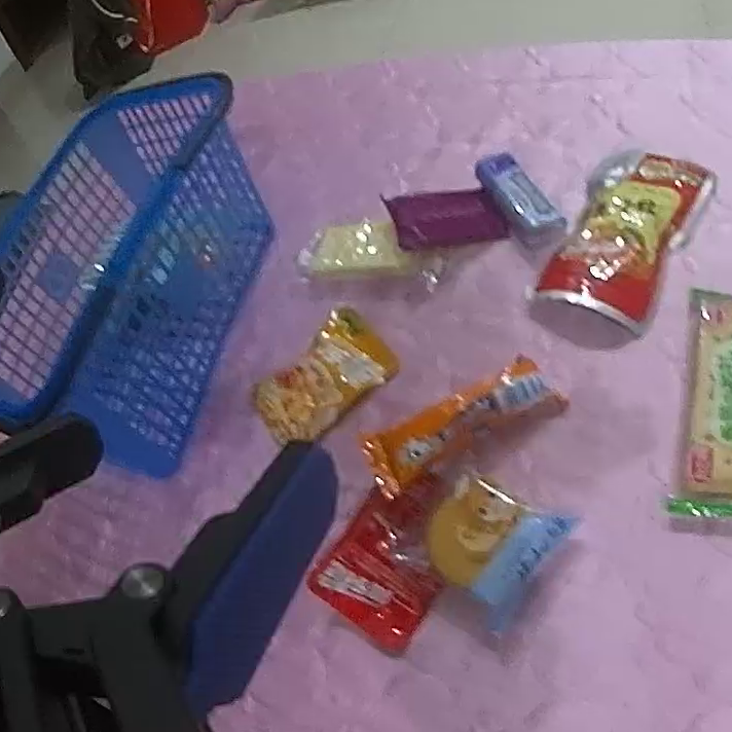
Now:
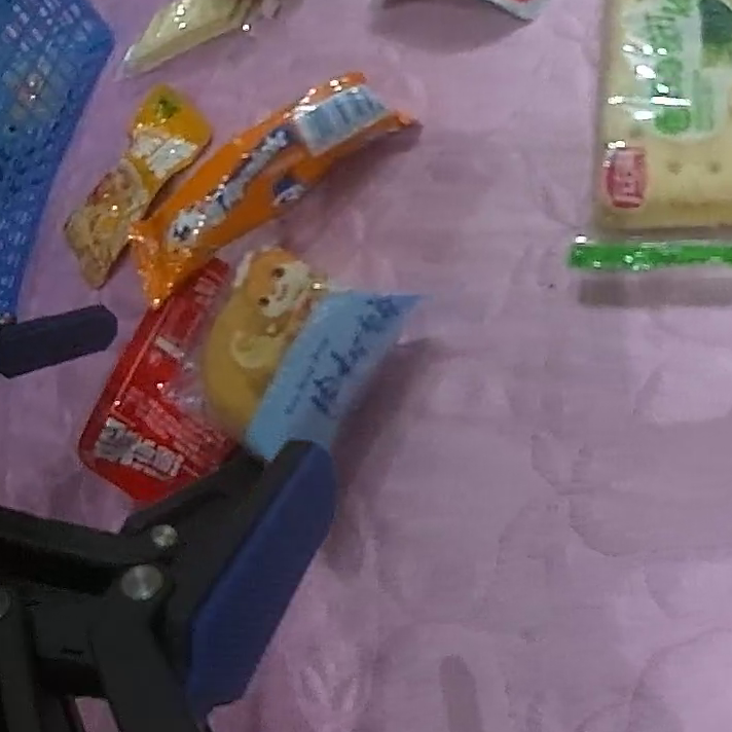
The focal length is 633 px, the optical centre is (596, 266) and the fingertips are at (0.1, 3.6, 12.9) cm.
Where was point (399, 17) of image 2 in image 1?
[548, 311]
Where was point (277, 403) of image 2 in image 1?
[495, 572]
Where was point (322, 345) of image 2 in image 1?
[526, 543]
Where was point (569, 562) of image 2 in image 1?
[652, 667]
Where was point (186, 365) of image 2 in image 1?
[396, 533]
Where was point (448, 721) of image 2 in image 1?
out of view
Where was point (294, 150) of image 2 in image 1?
[492, 412]
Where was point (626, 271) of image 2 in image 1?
[695, 516]
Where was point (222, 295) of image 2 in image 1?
[435, 497]
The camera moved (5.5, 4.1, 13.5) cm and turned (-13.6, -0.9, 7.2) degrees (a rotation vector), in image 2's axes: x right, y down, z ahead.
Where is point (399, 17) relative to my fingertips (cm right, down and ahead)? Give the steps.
Match in image 1: (548, 311)
Lens distortion: too large to triangulate
Depth by eye ≈ 23.5 cm
Right of the camera ≈ -8.0 cm
Down from the camera ≈ -10.1 cm
Offset = (right, down, depth) - fingertips = (-8.0, -10.1, 23.5) - (0.1, 3.6, 12.9) = (-8.1, -13.7, 10.6) cm
Between the fingers? no
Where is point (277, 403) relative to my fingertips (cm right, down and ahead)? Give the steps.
Match in image 1: (495, 572)
Lens distortion: too large to triangulate
Depth by eye ≈ 14.6 cm
Right of the camera ≈ -8.3 cm
Down from the camera ≈ 3.6 cm
Offset = (right, down, depth) - fingertips = (-8.3, 3.6, 14.6) - (0.1, 3.6, 12.9) = (-8.4, 0.0, 1.7) cm
Between the fingers? no
